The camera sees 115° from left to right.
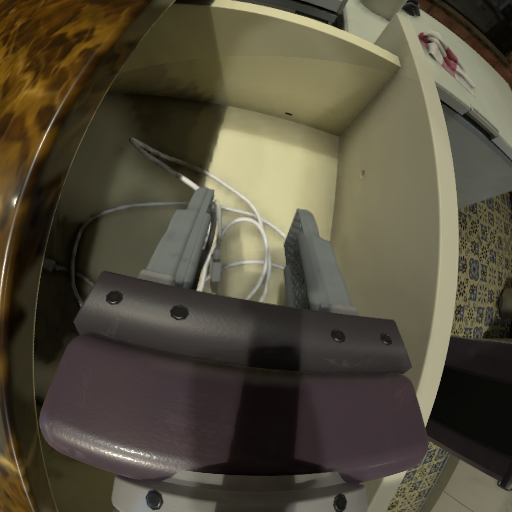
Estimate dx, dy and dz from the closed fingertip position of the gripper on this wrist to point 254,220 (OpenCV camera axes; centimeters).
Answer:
(0.2, -0.8, 6.8)

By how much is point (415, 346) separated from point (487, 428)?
43.1 centimetres

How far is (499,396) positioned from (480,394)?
4.4cm

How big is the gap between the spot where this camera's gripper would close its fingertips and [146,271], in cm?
8.5

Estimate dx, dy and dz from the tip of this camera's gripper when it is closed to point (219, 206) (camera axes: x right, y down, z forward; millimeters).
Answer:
(-26, -17, 47)

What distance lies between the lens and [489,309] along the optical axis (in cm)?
126.5

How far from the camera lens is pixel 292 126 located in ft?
0.839

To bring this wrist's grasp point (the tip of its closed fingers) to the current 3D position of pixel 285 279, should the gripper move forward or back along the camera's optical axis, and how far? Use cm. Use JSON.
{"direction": "back", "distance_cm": 2.0}

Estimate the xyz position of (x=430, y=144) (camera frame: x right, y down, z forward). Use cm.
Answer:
(10.3, -6.6, 11.6)

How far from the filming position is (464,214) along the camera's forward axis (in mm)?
1289

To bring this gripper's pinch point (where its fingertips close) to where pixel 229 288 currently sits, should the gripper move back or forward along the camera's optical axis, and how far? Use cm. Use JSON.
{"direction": "forward", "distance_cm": 7.5}

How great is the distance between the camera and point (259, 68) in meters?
0.186

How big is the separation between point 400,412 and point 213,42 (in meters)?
0.255

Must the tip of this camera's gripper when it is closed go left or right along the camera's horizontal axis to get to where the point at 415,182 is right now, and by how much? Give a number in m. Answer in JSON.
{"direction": "right", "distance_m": 0.100}

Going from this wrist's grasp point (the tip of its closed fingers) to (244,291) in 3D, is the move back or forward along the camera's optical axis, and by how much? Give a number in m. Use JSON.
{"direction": "forward", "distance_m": 0.076}

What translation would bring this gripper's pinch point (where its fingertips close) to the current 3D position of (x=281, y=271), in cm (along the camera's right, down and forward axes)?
(2.7, 3.7, 8.4)

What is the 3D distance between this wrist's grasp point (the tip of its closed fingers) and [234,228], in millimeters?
83

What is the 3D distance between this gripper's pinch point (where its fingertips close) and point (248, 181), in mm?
101

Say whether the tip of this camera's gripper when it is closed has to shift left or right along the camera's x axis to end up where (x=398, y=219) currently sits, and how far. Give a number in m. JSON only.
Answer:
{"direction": "right", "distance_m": 0.093}

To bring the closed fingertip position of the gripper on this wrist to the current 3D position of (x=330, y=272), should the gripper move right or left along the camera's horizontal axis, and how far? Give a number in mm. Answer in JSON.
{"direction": "right", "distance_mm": 34}
